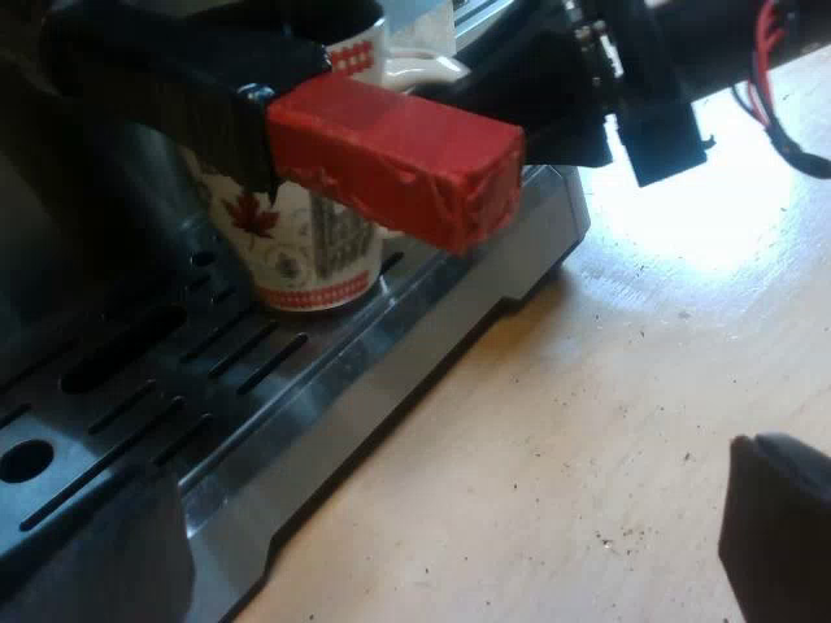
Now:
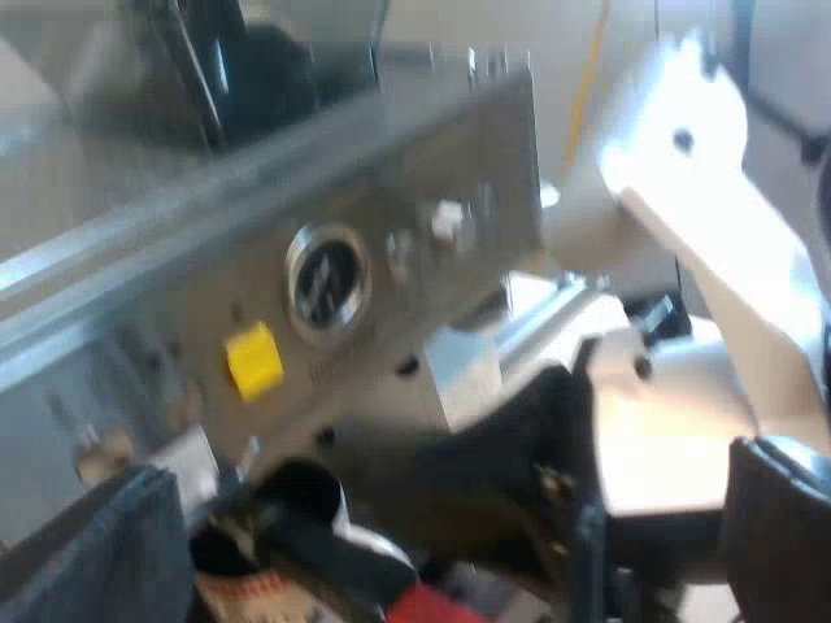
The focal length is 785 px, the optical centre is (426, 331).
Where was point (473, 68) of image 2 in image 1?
out of view
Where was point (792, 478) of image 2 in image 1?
on the gripper
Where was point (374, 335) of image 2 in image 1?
out of view
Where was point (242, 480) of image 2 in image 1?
out of view
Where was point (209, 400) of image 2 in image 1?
out of view
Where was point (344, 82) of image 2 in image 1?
out of view
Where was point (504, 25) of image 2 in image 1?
out of view
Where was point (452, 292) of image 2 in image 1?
out of view
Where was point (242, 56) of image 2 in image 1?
out of view
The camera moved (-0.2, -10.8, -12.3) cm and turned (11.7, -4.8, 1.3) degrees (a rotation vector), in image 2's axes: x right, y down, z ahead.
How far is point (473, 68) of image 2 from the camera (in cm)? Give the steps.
Match in image 1: out of view, so can't triangulate
Depth by eye ~ 38.2 cm
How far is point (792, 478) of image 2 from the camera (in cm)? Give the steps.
Match in image 1: it moves with the camera, so can't triangulate
Depth by eye ~ 9.9 cm
